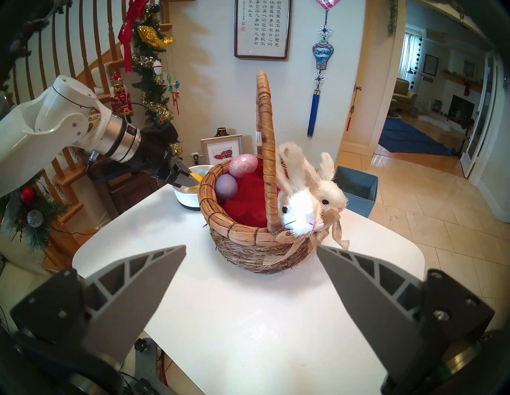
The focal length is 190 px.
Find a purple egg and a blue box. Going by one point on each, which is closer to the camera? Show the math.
Purple egg: pixel (225, 187), depth ≈ 33.9 cm
Blue box: pixel (358, 185), depth ≈ 155.5 cm
Compare the depths: 33.9 < 155.5
Closer: purple egg
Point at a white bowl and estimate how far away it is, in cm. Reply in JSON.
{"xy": [186, 196], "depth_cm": 43.6}
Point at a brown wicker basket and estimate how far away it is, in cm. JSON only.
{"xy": [245, 246], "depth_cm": 27.4}
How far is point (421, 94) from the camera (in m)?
4.392
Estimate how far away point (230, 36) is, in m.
1.151
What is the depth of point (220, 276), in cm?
32.9
